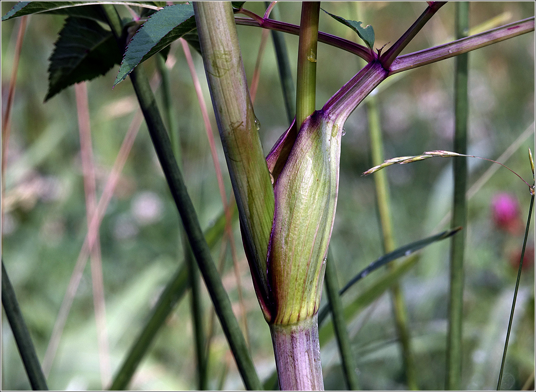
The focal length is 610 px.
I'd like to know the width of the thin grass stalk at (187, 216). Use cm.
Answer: 0.4 cm
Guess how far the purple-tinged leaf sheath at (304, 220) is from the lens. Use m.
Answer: 0.150 m
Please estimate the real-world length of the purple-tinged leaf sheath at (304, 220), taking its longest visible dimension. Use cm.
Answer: 5.3 cm
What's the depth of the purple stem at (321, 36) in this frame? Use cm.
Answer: 15.9 cm
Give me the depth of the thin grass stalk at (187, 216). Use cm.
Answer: 18.9 cm
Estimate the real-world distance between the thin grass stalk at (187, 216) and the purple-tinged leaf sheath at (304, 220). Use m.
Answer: 0.052 m
